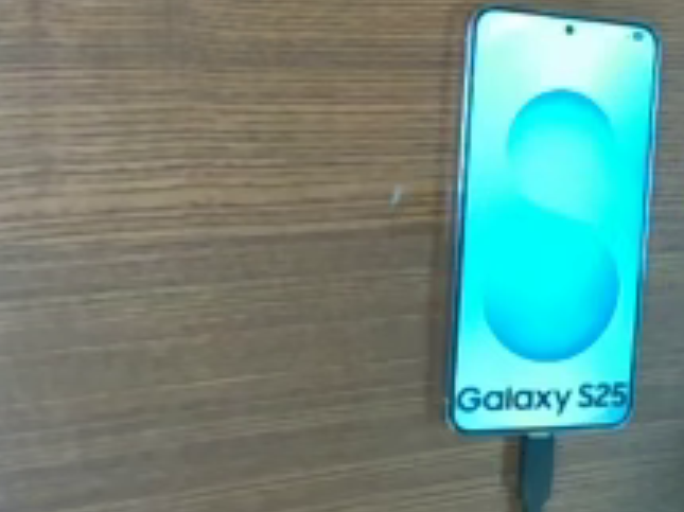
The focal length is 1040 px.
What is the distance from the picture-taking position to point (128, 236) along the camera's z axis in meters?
0.337

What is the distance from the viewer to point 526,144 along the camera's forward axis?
1.140 feet

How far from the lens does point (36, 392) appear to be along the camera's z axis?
1.108 feet

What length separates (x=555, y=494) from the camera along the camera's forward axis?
0.374 m

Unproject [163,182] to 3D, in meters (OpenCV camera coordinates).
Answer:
(-0.051, -0.022, 0.337)

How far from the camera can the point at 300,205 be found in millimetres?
345

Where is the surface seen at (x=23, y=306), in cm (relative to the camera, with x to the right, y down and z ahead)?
(-9.0, 1.5, 33.4)

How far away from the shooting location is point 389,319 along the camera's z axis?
0.355m

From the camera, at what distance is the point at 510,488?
14.58 inches

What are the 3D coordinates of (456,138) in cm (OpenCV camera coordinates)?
(4.0, -4.0, 35.1)

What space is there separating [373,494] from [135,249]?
113 millimetres

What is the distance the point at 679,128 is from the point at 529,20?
7.3cm

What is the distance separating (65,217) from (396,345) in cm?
10.9

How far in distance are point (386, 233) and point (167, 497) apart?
0.354 ft

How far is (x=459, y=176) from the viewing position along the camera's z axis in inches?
13.82

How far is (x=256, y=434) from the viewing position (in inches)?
13.81
